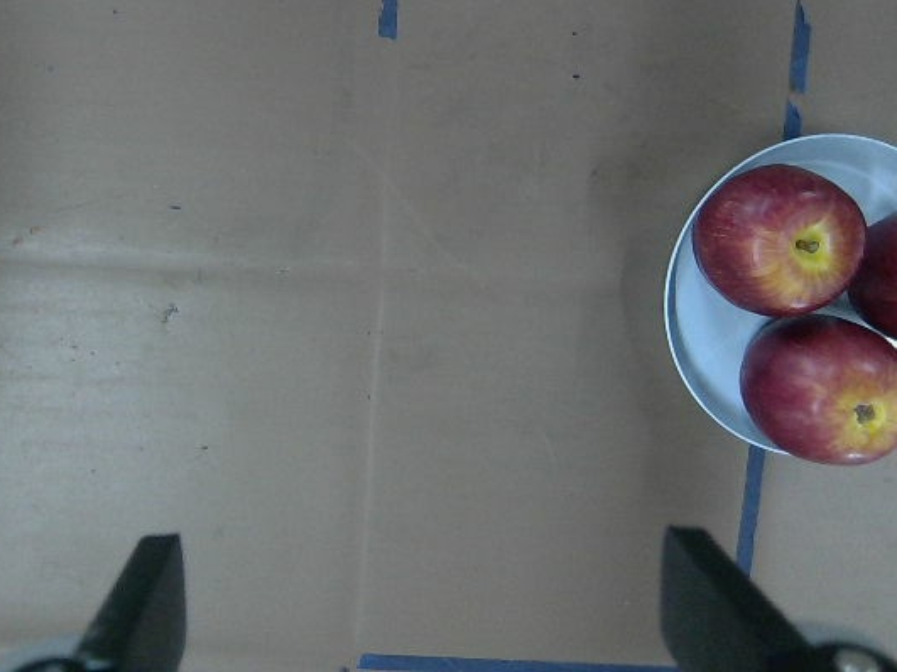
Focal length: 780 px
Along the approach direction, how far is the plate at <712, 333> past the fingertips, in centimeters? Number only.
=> 29.8
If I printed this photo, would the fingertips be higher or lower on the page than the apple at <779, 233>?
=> lower
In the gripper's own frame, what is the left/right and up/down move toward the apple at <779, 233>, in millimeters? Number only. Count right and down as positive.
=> +195, -53
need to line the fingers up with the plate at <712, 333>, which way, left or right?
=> right
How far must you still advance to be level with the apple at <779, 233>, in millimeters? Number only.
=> 232
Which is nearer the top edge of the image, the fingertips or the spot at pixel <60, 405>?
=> the spot at pixel <60, 405>
